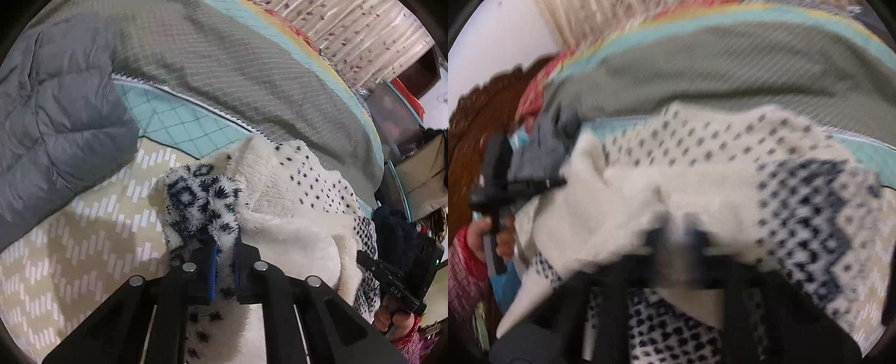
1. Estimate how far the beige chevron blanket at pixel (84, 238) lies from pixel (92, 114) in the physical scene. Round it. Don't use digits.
nine centimetres
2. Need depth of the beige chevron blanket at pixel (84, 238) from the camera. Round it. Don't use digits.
ten centimetres
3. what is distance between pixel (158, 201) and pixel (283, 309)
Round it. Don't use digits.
thirteen centimetres
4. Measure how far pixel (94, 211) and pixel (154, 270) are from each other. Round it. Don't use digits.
seven centimetres
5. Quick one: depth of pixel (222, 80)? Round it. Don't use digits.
twenty-three centimetres
